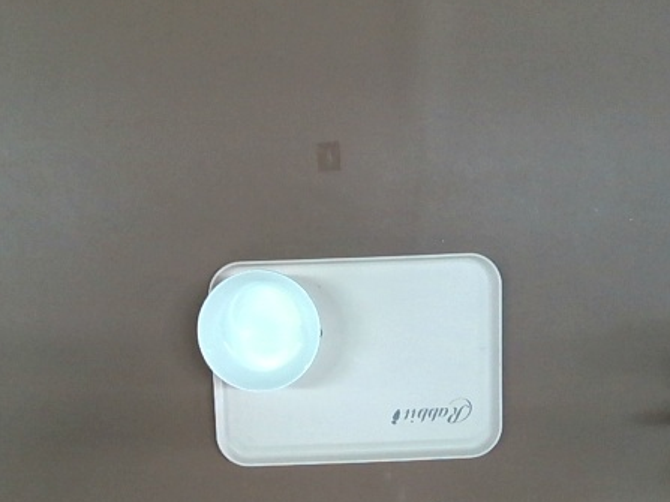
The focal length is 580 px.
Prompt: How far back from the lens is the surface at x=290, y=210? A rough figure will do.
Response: approx. 24 inches

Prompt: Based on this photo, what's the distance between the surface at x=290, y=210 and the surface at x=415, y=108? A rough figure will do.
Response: approx. 7 inches

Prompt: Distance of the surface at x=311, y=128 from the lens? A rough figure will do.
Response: approx. 24 inches

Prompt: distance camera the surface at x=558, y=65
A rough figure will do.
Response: approx. 25 inches

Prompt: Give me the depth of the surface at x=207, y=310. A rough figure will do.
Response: approx. 22 inches

